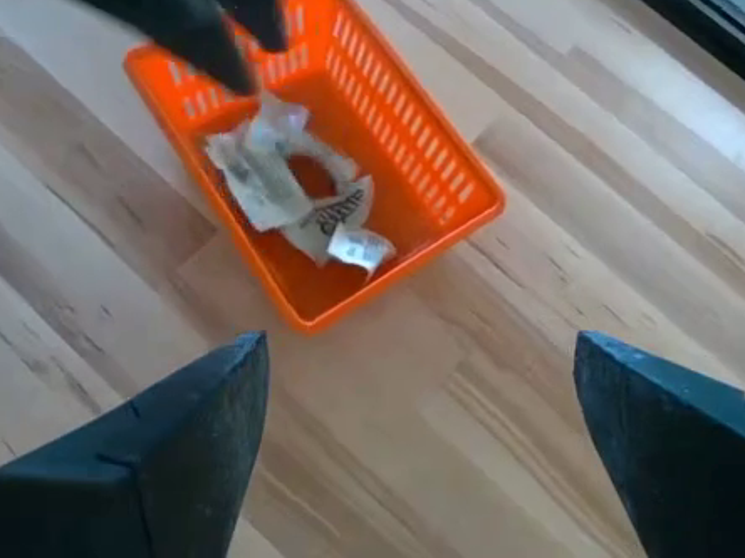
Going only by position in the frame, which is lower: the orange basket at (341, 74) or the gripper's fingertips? the gripper's fingertips
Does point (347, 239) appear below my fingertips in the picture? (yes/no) no
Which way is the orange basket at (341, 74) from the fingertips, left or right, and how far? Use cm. 3.0 cm left
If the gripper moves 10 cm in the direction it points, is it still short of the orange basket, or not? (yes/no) yes
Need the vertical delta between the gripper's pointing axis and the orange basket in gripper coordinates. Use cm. 4.5 cm up
